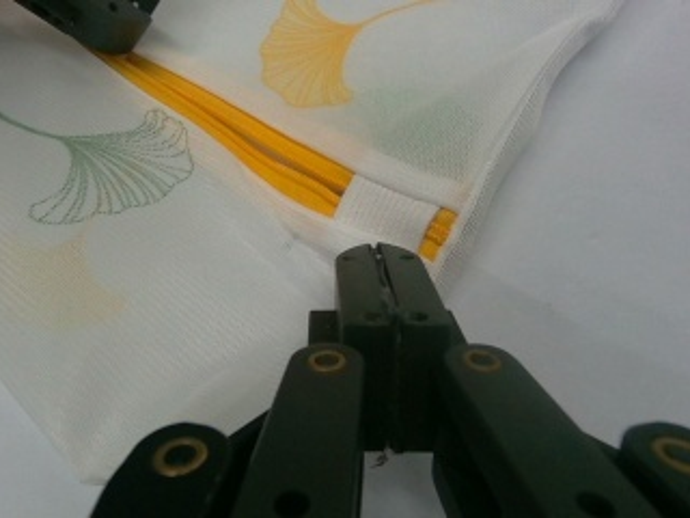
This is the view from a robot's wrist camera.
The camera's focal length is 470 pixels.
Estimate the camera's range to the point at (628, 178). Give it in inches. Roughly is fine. Depth: 4 in.
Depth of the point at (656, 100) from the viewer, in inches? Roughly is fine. That's 5 in.
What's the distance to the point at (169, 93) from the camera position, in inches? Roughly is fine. The depth is 6 in.
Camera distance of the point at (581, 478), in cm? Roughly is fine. 5 cm or so.
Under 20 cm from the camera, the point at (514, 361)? yes
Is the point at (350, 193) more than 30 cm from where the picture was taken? no
